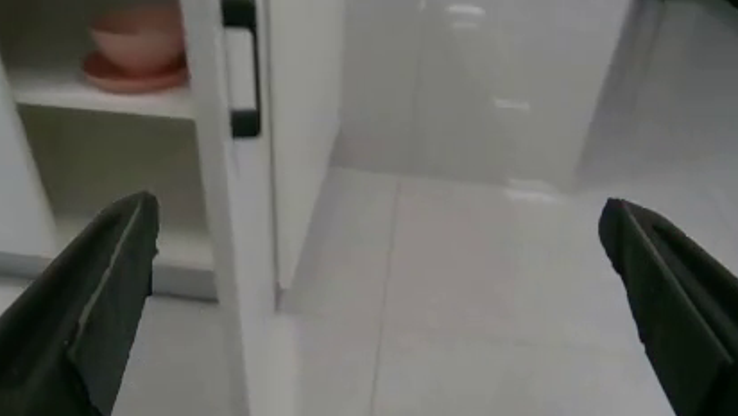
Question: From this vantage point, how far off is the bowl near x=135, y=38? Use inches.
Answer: Around 32.2 in.

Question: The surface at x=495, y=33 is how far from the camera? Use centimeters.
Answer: Roughly 127.7 cm from the viewpoint.

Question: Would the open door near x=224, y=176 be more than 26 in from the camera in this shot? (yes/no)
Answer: no

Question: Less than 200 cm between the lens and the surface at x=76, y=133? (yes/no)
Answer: yes

